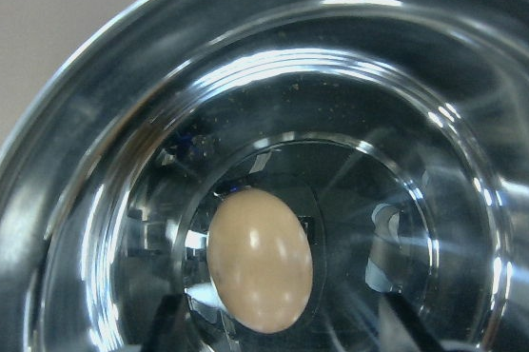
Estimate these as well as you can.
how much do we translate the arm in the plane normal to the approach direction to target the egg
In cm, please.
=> left: 0.7 cm, up: 1.5 cm
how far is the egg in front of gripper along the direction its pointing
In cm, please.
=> 2.2 cm
